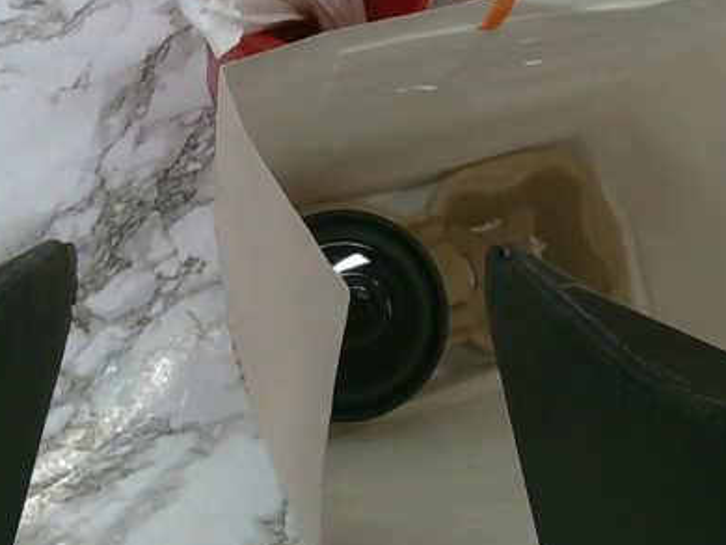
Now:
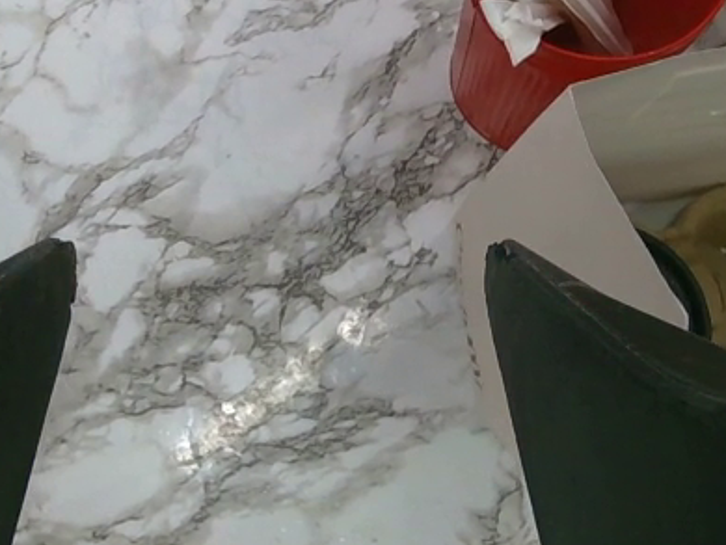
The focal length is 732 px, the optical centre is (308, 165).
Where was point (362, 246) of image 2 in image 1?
[127, 261]
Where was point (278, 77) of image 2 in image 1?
[26, 90]
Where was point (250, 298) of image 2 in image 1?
hidden
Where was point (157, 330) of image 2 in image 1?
out of view
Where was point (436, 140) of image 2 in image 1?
[198, 145]
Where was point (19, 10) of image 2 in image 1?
out of view
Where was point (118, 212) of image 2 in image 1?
out of view
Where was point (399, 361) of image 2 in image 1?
[174, 376]
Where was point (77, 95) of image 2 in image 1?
out of view
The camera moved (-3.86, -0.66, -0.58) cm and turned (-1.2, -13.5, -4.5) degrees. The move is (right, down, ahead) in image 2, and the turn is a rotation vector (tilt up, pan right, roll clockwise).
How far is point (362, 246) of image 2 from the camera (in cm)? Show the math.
Match in image 1: (127, 261)
Lens distortion: small
With the camera's turn undone = (127, 261) rotated by (1.2, 13.5, 4.5) degrees = (297, 235)
Parallax in x = 297 - 362 = -65 px
Pixels from centre = 297 - 308 = -11 px
Depth = (focal length · move right - pixels from centre · move ahead) / parallax = (732 · (-3.86) - (-11) · (-0.58)) / (-65) = (-2825.52 - 6.38) / (-65) = -2831.9 / (-65) = 43.6 cm
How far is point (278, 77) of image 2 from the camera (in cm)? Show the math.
Match in image 1: (26, 90)
Lens distortion: small
With the camera's turn undone = (26, 90) rotated by (1.2, 13.5, 4.5) degrees = (217, 65)
Parallax in x = 217 - 278 = -61 px
Pixels from centre = 217 - 308 = -91 px
Depth = (focal length · move right - pixels from centre · move ahead) / parallax = (732 · (-3.86) - (-91) · (-0.58)) / (-61) = (-2825.52 - 52.78) / (-61) = -2878.3 / (-61) = 47.2 cm
